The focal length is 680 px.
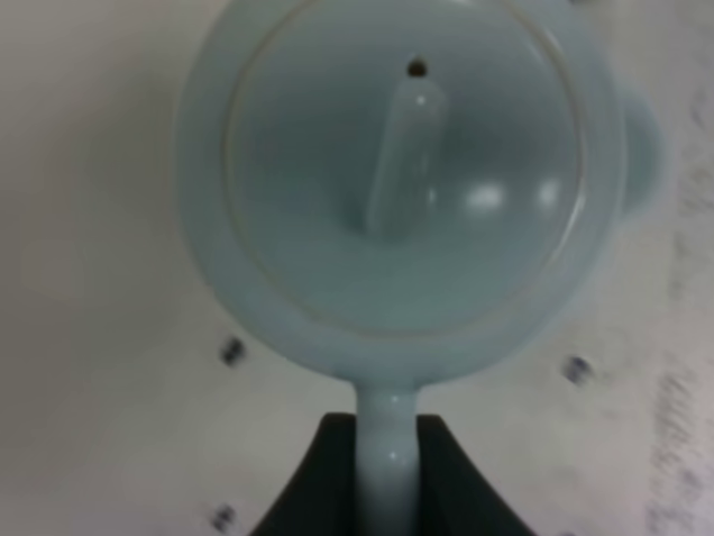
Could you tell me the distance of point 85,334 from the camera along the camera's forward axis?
31.5 cm

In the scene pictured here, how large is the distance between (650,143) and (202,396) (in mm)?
226

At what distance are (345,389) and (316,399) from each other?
0.54 inches

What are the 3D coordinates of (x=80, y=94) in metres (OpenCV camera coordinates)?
(-0.128, -0.080, 0.320)

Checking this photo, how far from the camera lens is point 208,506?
0.304m

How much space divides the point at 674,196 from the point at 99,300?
0.853 feet

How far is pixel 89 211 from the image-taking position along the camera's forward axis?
31.8cm

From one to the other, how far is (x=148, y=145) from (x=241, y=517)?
173mm

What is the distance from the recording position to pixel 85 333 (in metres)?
0.315

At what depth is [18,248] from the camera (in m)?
0.319

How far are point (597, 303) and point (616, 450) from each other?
6.2 cm

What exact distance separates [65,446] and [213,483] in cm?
7.0

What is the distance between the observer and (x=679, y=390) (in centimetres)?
29.2

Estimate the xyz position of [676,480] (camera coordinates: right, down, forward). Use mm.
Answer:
(134, 89, 289)

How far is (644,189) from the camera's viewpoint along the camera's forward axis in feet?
0.974

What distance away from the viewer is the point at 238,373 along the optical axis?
30.9cm

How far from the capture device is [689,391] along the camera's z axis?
292 millimetres

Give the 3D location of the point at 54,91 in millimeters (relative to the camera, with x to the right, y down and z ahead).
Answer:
(-141, -82, 321)
